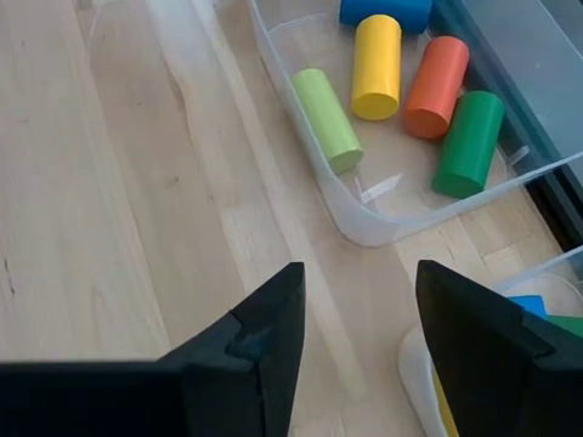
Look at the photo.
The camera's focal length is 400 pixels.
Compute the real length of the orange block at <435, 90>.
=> 0.069 meters
